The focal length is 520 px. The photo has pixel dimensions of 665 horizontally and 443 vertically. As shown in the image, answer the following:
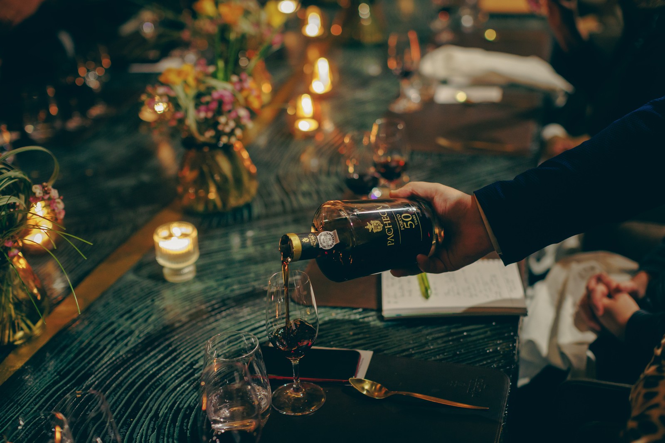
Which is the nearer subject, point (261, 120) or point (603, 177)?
point (603, 177)

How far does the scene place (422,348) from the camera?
1027mm

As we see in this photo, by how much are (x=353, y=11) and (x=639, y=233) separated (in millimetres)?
1793

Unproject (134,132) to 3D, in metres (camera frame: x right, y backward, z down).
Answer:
(-0.78, -2.07, -0.35)

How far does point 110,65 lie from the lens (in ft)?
8.45

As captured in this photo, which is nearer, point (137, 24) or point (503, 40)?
point (503, 40)

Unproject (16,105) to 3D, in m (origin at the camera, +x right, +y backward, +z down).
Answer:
(-1.13, -1.88, -0.42)

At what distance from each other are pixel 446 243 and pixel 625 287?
0.61 metres

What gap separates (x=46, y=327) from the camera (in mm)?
1123

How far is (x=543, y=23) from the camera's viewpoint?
123 inches

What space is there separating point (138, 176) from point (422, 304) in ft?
3.64

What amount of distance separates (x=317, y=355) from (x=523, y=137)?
1238 mm

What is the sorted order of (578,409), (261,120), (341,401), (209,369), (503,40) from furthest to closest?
(503,40)
(261,120)
(578,409)
(341,401)
(209,369)

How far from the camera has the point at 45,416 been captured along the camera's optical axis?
0.74 m

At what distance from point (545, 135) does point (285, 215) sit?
4.64ft

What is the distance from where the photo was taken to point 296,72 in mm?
2525

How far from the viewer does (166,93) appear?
1.34 m

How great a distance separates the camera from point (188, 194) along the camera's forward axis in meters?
1.49

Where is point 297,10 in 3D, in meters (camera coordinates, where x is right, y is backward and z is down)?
(-0.21, -3.16, -1.27)

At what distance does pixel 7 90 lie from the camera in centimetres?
206

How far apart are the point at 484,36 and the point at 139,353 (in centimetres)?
255

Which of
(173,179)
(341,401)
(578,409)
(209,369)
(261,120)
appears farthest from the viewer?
(261,120)

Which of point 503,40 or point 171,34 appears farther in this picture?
point 503,40
